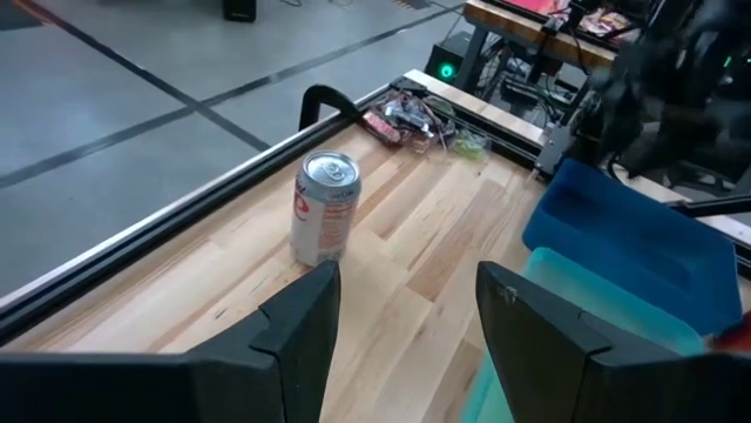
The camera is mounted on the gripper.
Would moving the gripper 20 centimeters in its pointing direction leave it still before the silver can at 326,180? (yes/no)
yes
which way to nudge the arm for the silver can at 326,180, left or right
Left, I think.
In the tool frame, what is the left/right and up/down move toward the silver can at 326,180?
It's 5.9 centimeters left and 3.6 centimeters down.
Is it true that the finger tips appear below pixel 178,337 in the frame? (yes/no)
No.
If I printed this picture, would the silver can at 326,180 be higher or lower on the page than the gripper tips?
The silver can at 326,180 is higher in the picture.
